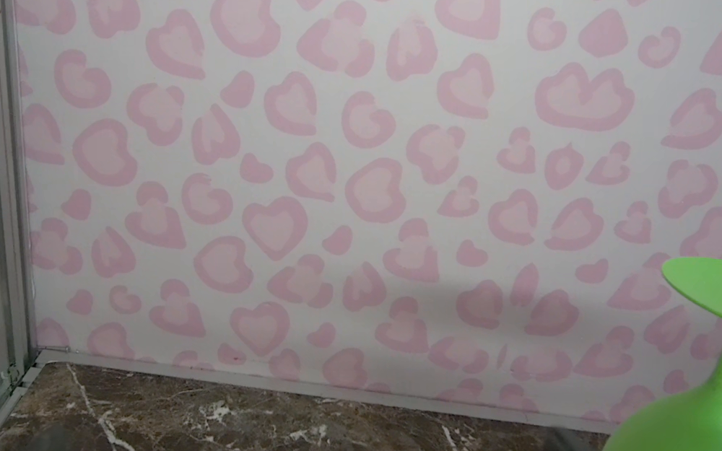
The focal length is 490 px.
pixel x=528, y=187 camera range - 56.5 centimeters
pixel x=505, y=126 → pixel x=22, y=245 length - 55.1 centimeters
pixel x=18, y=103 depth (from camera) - 45.6 centimeters
